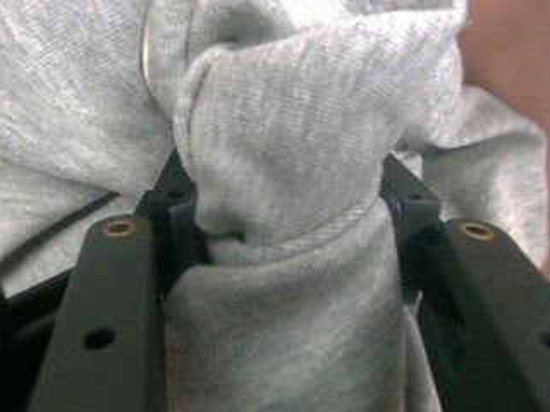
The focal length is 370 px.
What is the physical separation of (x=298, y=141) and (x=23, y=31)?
0.240 ft

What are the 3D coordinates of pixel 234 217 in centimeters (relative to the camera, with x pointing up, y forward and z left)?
(-0.2, 7.9, 0.9)

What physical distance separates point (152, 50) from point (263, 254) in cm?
5.9

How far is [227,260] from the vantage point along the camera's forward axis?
3.15 inches

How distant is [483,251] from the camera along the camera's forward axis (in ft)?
0.248

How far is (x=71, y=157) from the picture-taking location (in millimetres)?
100

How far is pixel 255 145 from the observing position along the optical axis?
2.98 inches

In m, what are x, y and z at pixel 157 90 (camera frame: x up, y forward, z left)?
(0.030, 0.096, 0.031)

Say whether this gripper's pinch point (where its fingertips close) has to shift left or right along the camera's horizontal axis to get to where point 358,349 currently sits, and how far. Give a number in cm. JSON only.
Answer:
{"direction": "right", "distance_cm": 1.9}

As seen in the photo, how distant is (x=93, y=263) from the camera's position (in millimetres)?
67

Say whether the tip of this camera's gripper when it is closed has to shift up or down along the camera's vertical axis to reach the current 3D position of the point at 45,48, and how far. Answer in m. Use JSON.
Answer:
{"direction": "up", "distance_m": 0.035}

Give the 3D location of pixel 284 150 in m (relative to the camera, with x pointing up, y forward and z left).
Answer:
(0.011, 0.075, -0.002)

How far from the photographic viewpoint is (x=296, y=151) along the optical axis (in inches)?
2.93

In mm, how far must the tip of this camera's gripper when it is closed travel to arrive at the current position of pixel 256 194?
31

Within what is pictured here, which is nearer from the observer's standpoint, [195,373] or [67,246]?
[195,373]

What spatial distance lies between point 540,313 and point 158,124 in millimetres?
96

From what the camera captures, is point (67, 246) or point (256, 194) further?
point (67, 246)

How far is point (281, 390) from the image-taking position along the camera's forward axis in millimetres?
75

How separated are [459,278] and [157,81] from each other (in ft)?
0.271

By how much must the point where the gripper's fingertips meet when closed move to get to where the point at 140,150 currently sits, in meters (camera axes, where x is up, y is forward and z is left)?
(0.012, 0.000, 0.038)

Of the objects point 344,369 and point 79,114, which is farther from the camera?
point 79,114

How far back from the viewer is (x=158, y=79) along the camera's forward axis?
94 millimetres

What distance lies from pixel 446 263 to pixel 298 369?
37 mm

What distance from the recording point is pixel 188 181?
0.090 m

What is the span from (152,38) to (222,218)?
0.164 ft
